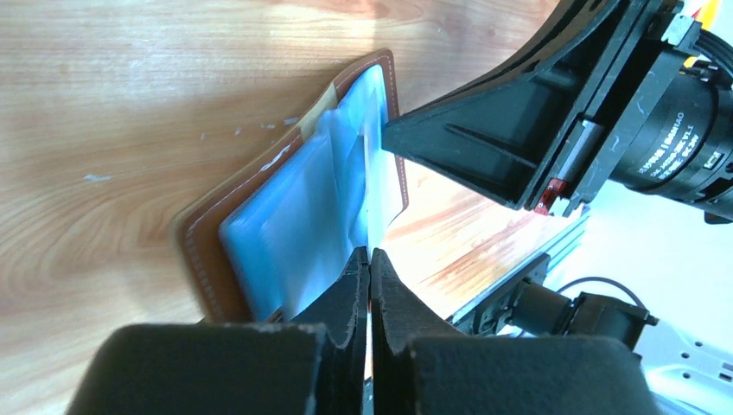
Relative to pixel column 82, row 167, how far back does pixel column 400, row 179 sit?
Approximately 11.9 cm
Order pixel column 78, row 206 and pixel column 699, row 348 by distance to the camera: which is closest?
Pixel column 78, row 206
what depth is pixel column 638, row 43 at
Approximately 14.5 cm
Depth estimate for pixel column 306, row 175, please.
Approximately 14.5 cm
